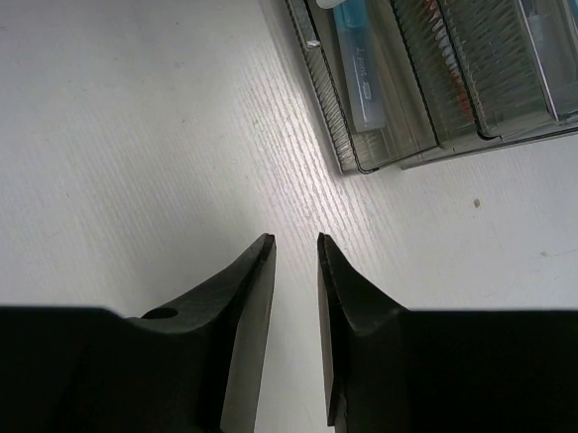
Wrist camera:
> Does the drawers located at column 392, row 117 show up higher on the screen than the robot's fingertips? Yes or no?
Yes.
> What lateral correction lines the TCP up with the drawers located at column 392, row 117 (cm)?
6.7cm right.
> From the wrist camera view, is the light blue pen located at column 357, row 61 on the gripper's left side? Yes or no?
no
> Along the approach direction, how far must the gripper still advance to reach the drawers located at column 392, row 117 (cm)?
Still 16.1cm.
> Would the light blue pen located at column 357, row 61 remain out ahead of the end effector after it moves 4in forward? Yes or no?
yes
